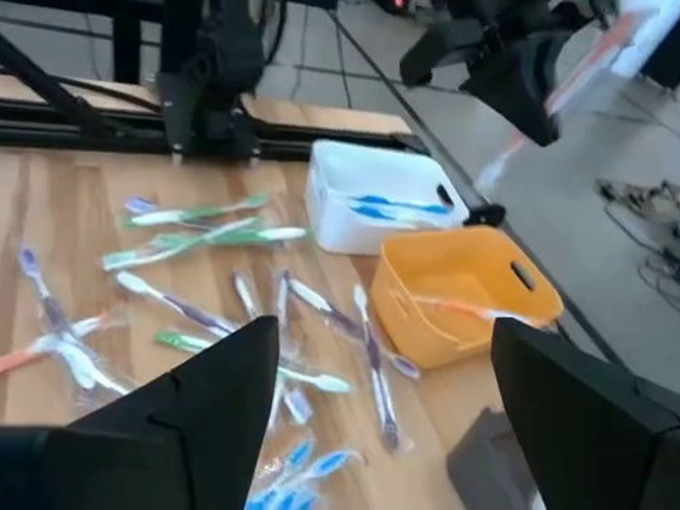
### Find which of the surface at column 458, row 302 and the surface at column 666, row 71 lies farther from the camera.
the surface at column 666, row 71

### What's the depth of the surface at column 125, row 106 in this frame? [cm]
66 cm

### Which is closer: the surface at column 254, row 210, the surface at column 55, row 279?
the surface at column 55, row 279

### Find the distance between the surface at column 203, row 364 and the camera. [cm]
8 cm

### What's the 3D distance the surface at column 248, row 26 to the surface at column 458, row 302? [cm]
41 cm

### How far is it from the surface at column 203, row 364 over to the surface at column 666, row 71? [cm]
661 cm

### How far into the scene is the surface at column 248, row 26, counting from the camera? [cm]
55 cm

